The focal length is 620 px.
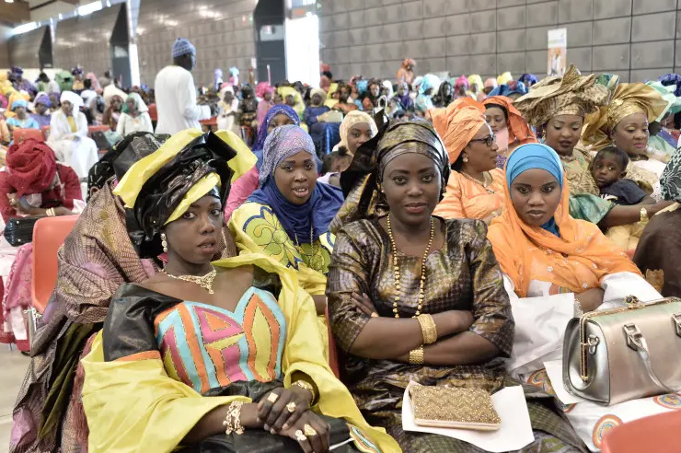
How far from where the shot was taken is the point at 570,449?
1.75 m

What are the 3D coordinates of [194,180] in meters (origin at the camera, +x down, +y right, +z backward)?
(-0.13, -0.43, -1.85)

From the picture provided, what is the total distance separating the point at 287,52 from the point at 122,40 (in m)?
12.5

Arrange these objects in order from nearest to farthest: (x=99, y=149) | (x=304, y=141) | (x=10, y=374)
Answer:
(x=304, y=141), (x=10, y=374), (x=99, y=149)

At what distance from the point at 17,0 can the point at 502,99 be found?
122 ft

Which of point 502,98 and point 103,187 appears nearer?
point 103,187

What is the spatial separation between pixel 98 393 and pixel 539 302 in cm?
146

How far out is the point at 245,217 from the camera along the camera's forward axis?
2.86 metres

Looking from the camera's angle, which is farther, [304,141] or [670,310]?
[304,141]

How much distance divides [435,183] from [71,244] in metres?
1.36

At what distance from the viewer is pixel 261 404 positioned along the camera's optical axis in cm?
160

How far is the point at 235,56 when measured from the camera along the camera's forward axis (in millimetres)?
22948

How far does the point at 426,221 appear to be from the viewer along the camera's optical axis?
212 cm

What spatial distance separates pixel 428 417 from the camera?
1.78 meters

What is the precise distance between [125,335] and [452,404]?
0.93 meters

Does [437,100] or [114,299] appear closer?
[114,299]

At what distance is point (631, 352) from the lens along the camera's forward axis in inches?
73.8

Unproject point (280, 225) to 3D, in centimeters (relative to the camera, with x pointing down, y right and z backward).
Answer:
(-1, -28, -294)

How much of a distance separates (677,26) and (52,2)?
32.7 metres

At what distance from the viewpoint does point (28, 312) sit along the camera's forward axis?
3522 mm

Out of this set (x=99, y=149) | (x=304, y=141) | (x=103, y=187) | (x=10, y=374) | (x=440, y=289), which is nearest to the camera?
(x=440, y=289)

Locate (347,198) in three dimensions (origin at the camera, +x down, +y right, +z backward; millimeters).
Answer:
(-111, 27, -2456)

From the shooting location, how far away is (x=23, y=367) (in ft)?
13.2
